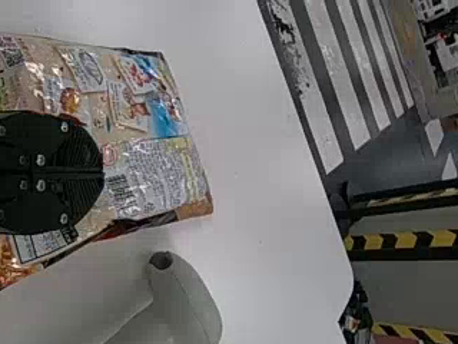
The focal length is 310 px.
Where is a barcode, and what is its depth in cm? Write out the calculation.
Pixel: (122, 194)
Edge pixels: (116, 176), (127, 209)
Size in pixels = √((127 - 116)² + (209 - 176)²) = 35 px
Actual size ≈ 2.4 cm
Depth = focal length · actual size / size in pixels = 310 · 2.4 / 35 = 21.3 cm
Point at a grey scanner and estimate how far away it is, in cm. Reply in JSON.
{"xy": [181, 320], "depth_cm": 19.3}
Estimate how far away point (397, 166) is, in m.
3.670
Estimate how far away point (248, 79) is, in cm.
44.6
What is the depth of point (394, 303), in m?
2.045
